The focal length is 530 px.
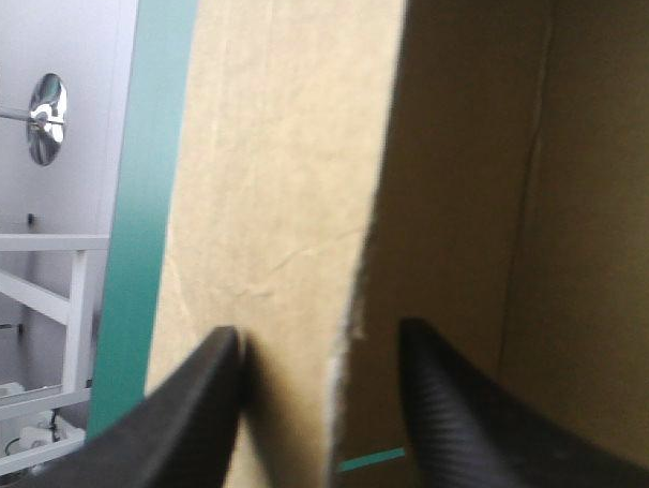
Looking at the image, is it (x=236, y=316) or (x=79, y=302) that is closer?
(x=236, y=316)

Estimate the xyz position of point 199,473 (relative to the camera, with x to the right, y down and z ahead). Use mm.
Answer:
(-19, 36, 84)

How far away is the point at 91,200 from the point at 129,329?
10.780 ft

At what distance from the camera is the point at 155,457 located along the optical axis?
70 millimetres

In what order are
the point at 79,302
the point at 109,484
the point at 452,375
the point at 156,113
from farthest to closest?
1. the point at 79,302
2. the point at 156,113
3. the point at 452,375
4. the point at 109,484

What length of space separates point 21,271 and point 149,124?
404.9 cm

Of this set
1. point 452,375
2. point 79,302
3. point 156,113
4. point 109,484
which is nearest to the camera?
point 109,484

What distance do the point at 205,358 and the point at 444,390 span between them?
0.142ft

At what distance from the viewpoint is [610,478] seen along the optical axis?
2.46 inches

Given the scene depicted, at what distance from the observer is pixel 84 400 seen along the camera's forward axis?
332.5 cm

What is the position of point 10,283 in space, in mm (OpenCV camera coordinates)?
(-2320, 291, 3925)

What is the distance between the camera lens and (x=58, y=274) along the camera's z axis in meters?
3.60

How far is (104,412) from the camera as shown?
572 millimetres

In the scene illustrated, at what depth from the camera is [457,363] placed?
0.315 feet

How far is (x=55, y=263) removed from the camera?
3636 millimetres

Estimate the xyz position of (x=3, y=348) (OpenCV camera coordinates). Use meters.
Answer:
(-2.429, 0.785, 4.048)

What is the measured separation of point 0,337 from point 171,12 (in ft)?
14.35

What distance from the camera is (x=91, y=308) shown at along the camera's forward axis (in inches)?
133.95

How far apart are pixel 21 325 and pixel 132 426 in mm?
4407

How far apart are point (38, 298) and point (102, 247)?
2.384 ft

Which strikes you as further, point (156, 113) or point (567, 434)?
point (156, 113)

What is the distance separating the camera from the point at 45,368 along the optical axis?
11.879 feet

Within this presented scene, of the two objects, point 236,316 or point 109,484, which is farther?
point 236,316
